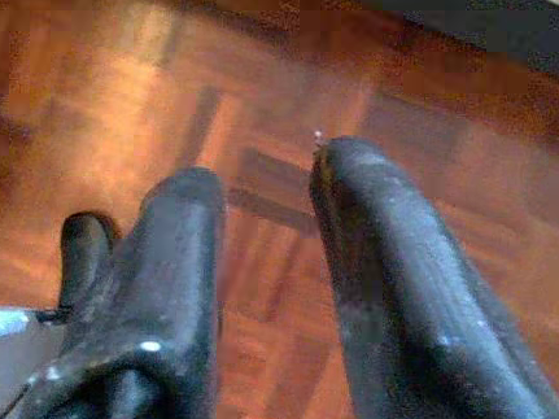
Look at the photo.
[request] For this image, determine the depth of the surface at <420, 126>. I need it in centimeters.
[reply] 66.2 centimeters.
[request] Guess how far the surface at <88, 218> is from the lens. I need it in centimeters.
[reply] 63.3 centimeters.
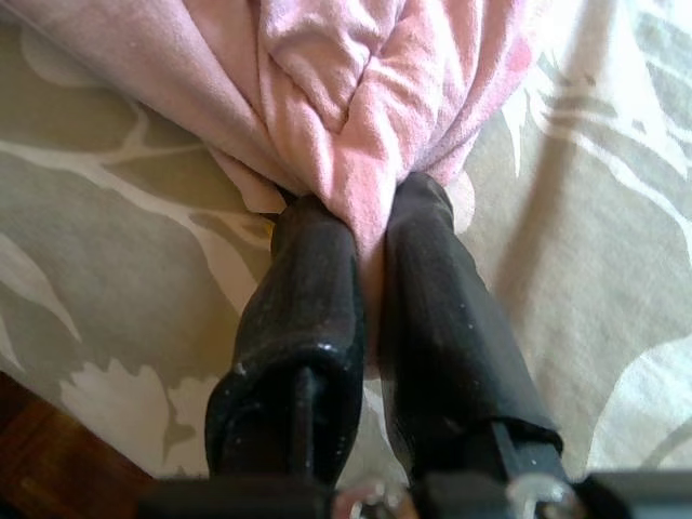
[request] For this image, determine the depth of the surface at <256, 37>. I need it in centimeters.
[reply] 8.6 centimeters.
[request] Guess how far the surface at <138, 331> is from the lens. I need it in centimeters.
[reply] 10.0 centimeters.
